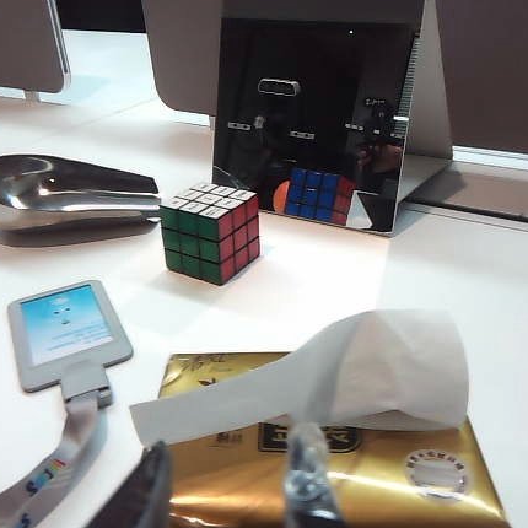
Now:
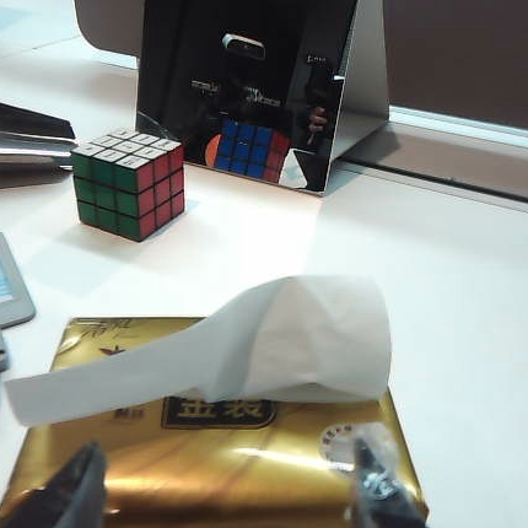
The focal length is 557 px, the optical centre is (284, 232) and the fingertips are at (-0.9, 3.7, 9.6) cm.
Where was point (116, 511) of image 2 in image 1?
[225, 524]
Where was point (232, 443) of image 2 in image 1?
[323, 466]
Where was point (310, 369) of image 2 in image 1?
[392, 396]
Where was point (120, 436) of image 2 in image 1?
[223, 457]
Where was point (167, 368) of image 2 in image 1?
[260, 397]
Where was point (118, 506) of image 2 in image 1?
[226, 520]
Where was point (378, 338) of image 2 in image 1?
[456, 367]
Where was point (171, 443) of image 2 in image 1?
[268, 465]
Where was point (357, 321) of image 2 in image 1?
[435, 351]
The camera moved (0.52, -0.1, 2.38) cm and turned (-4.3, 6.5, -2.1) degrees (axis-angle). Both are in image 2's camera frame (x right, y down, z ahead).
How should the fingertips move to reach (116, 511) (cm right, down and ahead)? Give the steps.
In image 1: (225, 524)
Lens distortion: small
With the camera's turn undone = (225, 524) rotated by (4.3, -6.5, 2.1) degrees = (153, 474)
Disparity in x = 153 − 116 = 37 px
Pixels from centre = 153 − 284 = -131 px
Depth = (focal length × move right − pixels from centre × move ahead) ÷ disparity = (557 × 0.52 − (-131) × 2.38) ÷ 37 = (289.64 − (-311.78)) ÷ 37 = 601.42 ÷ 37 = 16.3 cm
Right of the camera = (x − centre x) × depth ÷ focal length = (116 − 284) × 16.3 ÷ 557 = -4.9 cm
Down from the camera = (y − centre y) × depth ÷ focal length = (511 − 232) × 16.3 ÷ 557 = 8.2 cm
Offset = (right, down, depth) − fingertips = (-4.9, 8.2, 16.3) − (-0.9, 3.7, 9.6) = (-4.0, 4.5, 6.7) cm
Between the fingers? no
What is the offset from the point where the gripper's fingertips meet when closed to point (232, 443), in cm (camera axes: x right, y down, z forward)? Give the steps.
In image 1: (323, 466)
Lens distortion: small
With the camera's turn undone = (323, 466) rotated by (4.3, -6.5, 2.1) degrees = (252, 418)
Disparity in y = 418 − 443 = -25 px
Pixels from centre = 418 − 232 = 186 px
Depth = (focal length × move down − pixels from centre × move ahead) ÷ disparity = (557 × (-0.1) − 186 × 2.38) ÷ (-25) = (-55.7 − 442.68) ÷ (-25) = -498.38 ÷ (-25) = 19.9 cm
Right of the camera = (x − centre x) × depth ÷ focal length = (232 − 284) × 19.9 ÷ 557 = -1.9 cm
Down from the camera = (y − centre y) × depth ÷ focal length = (443 − 232) × 19.9 ÷ 557 = 7.5 cm
Offset = (right, down, depth) − fingertips = (-1.9, 7.5, 19.9) − (-0.9, 3.7, 9.6) = (-1.0, 3.8, 10.3) cm
Between the fingers? no
